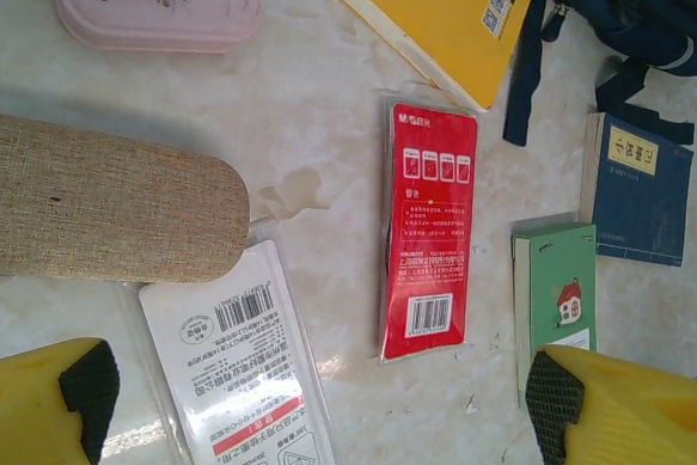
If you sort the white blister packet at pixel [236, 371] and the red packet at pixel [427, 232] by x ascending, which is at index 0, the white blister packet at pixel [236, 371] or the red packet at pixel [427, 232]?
The white blister packet.
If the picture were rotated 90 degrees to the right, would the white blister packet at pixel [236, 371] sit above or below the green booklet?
Above.
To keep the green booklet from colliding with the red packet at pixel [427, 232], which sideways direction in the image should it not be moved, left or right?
Left.
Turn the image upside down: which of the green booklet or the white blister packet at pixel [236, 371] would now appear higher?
The white blister packet.
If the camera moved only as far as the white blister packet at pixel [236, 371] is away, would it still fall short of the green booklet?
Yes.
